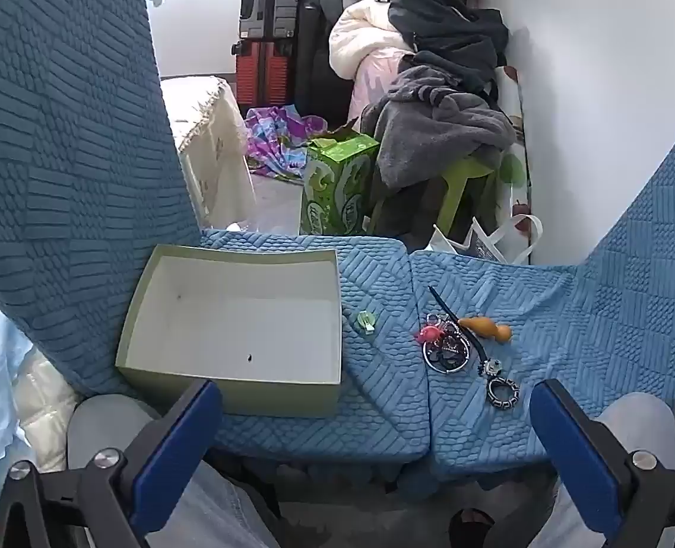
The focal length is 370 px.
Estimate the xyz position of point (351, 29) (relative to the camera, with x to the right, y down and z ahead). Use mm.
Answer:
(29, -888, 1116)

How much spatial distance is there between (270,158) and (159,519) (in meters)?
1.44

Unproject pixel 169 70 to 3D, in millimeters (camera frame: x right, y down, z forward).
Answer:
(-1148, -1331, 1967)

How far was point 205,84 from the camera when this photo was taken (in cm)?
73.4

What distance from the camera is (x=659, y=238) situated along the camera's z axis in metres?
0.42

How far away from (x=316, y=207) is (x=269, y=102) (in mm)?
884

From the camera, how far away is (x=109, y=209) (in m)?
0.34

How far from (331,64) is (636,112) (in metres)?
1.08

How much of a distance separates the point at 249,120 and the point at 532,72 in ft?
3.83

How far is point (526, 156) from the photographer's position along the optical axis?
933 mm

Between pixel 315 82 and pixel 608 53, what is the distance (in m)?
1.17

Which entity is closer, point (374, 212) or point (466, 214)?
point (466, 214)

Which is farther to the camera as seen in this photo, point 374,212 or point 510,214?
point 374,212

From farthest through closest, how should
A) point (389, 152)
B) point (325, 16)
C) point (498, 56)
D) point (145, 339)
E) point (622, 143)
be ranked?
point (325, 16)
point (498, 56)
point (389, 152)
point (622, 143)
point (145, 339)

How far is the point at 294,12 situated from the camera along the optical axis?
1.27 metres

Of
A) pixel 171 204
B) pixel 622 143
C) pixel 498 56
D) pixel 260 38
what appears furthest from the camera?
pixel 260 38

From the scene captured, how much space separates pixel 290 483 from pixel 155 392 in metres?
0.50

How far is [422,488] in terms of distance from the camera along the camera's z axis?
47.5 centimetres

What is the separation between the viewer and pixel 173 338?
0.47 metres

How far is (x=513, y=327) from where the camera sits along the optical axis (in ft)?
1.74

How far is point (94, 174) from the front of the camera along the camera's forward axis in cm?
30.1

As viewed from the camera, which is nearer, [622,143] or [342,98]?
[622,143]

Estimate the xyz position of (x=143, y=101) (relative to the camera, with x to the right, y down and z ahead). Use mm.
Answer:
(-244, -210, 370)
